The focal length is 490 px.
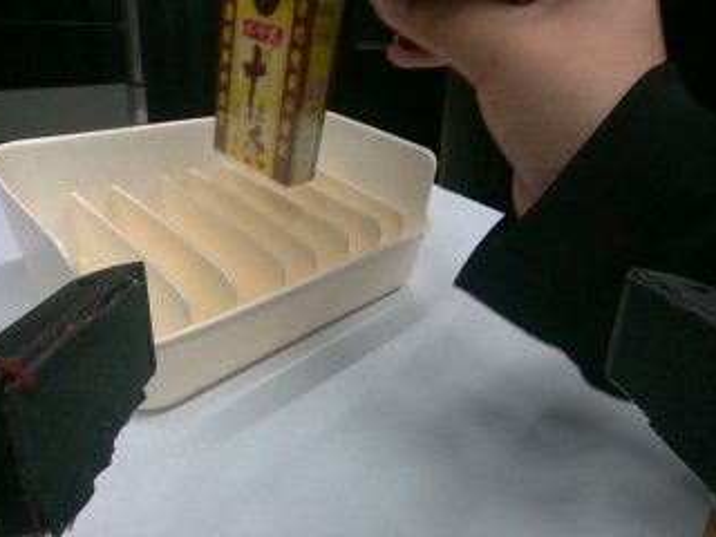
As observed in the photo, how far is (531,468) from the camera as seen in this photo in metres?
0.233

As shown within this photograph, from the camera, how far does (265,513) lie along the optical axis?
0.637ft

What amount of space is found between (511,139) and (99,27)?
6.793ft

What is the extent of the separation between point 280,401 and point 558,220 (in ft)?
0.519

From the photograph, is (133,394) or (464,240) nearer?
(133,394)

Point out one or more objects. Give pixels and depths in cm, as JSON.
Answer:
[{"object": "tray", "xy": [88, 168], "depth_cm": 27.3}, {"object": "box", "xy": [274, 83], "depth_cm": 23.7}]

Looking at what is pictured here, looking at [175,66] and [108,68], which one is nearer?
[108,68]

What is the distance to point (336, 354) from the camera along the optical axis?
28.0 cm

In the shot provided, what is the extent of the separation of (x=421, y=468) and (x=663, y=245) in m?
0.138

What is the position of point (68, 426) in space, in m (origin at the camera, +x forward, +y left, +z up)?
(0.062, 0.039, -0.021)

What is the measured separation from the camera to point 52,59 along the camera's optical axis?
168.4 centimetres

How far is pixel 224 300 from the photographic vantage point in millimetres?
228

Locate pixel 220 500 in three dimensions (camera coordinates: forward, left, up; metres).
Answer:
(0.196, 0.056, -0.095)

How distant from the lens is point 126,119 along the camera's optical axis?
1751 mm

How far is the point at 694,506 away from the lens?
0.229 meters

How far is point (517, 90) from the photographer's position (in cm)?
15.7

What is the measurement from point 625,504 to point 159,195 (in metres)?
0.302
